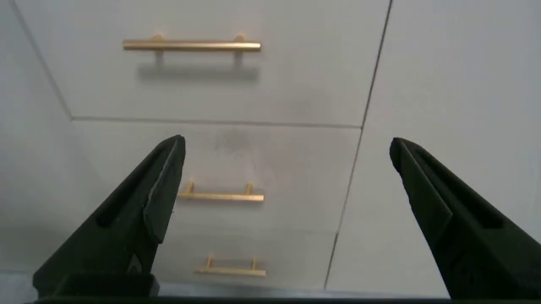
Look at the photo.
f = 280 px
> Can you measure the spot at (339, 236) to the spot at (290, 13) in inches?
17.7 in
> Report the depth value at the spot at (290, 13). (in inches)
11.9 in
> From the camera, how far is the spot at (122, 24) in inches?
12.1 in
> Depth estimate for the spot at (401, 228), please. (in inches)
22.2 in
> Tell me the distance between the camera and the spot at (472, 19). (in inches)
12.0 in
> Give me the depth of the spot at (339, 236). (in inches)
22.8 in
> what is distance of the spot at (25, 89) to the camera
(in inches)
14.4 in
